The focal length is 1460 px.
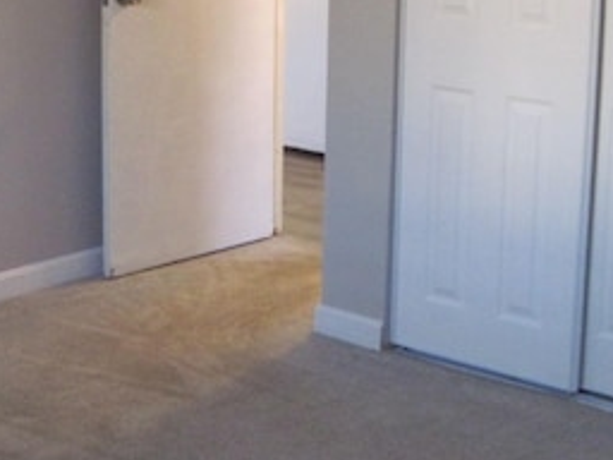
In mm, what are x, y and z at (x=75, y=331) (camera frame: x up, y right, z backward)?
(-295, -677, -4342)

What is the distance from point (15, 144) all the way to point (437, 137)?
139 centimetres

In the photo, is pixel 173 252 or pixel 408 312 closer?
pixel 408 312

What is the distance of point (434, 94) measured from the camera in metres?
4.01

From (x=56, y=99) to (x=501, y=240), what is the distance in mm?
1575

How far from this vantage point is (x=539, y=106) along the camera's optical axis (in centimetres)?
382

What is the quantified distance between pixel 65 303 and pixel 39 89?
0.68 meters

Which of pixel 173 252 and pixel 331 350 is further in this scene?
pixel 173 252

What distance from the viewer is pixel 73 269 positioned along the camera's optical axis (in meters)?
4.82

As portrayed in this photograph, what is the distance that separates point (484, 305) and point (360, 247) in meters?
0.42

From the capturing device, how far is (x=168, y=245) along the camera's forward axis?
4.97 m

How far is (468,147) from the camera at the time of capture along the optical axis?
398 centimetres

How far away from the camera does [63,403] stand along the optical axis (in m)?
3.82

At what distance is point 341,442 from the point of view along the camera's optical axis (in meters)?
3.62

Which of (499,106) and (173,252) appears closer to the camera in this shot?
(499,106)

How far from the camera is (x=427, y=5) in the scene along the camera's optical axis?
3975mm

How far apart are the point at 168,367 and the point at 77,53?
1197 millimetres

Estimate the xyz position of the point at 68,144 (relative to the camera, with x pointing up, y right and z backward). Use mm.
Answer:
(277, -774, -4754)

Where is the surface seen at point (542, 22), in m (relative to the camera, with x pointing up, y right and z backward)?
(0.54, 0.62, -3.77)

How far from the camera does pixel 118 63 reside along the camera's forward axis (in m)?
4.67

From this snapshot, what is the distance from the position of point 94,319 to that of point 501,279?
126cm
